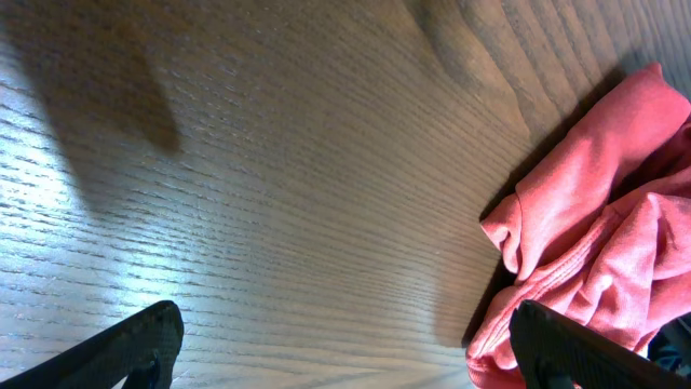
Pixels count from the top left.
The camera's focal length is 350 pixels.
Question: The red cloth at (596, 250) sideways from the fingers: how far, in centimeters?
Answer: right by 16.5 cm

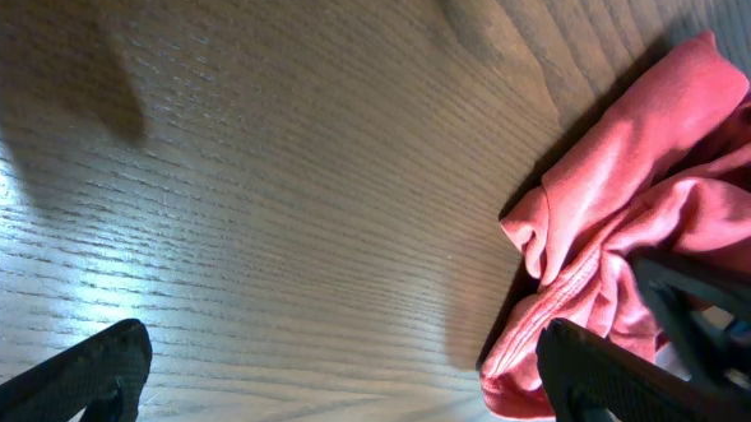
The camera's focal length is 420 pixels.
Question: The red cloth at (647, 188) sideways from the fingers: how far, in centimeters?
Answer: right by 15.1 cm

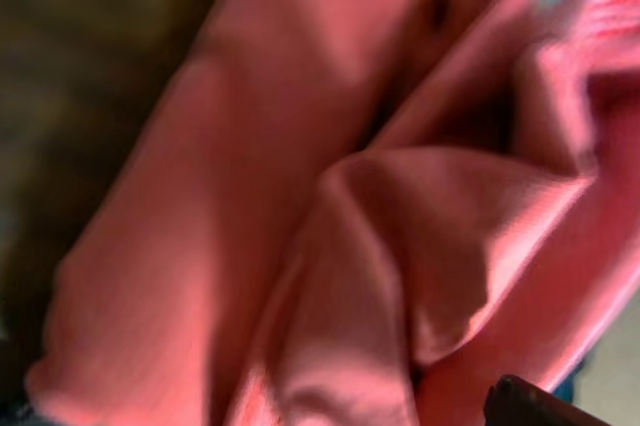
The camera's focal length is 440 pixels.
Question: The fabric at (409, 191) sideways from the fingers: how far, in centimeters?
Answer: right by 2.8 cm

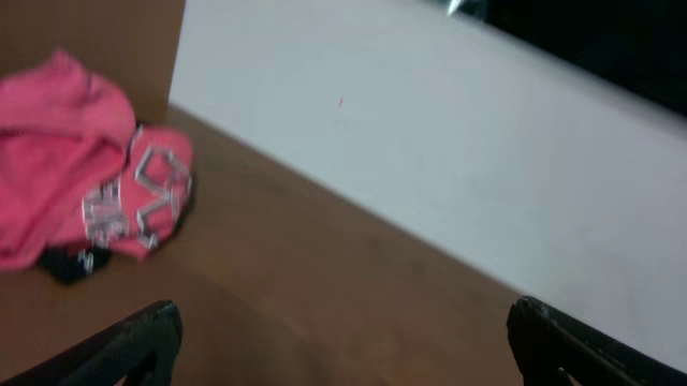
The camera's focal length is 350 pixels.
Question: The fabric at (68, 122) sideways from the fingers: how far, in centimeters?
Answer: left by 30.0 cm

